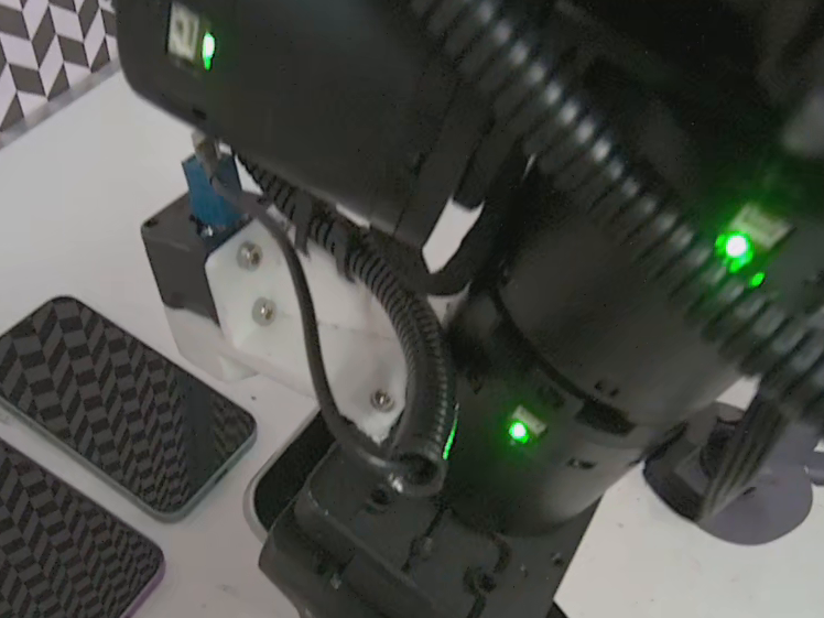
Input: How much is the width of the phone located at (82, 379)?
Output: 7 cm
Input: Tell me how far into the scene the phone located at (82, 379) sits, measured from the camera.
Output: 39 cm
